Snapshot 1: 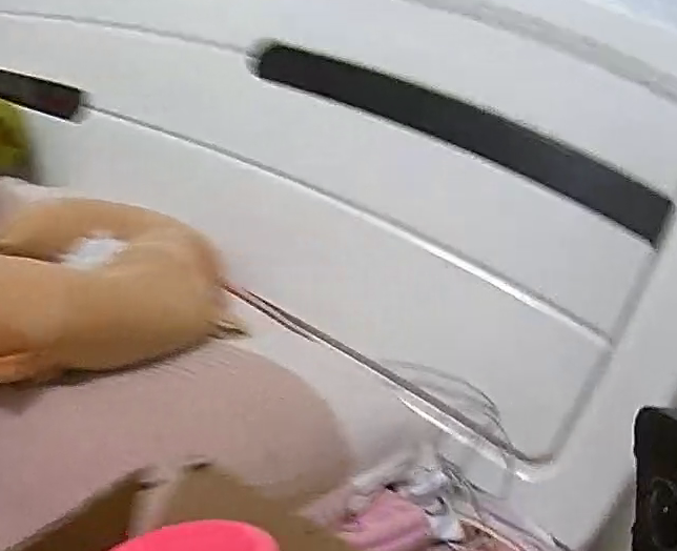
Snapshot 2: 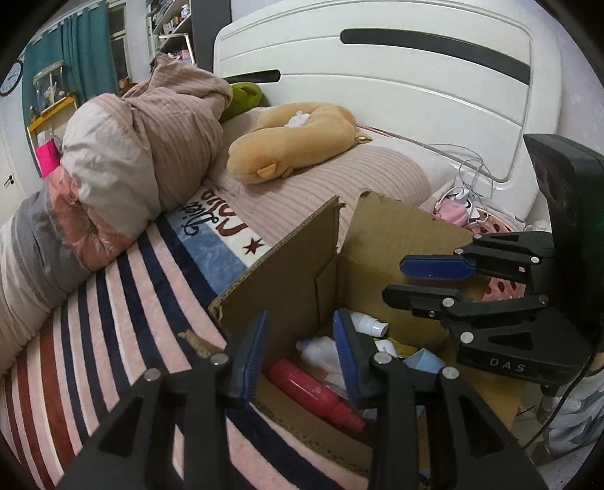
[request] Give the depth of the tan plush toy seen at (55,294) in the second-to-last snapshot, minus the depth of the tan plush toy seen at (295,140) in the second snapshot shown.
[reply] 0.105 m
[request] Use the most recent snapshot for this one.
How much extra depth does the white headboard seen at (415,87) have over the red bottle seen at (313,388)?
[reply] roughly 0.201 m
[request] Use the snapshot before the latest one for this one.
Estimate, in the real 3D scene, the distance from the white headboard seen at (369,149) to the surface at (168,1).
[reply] roughly 0.402 m
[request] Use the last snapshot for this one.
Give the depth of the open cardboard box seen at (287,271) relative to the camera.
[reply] roughly 0.168 m
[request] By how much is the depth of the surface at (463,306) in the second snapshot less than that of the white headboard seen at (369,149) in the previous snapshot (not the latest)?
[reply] 0.645 m
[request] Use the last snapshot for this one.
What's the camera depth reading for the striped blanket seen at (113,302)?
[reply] roughly 0.331 m
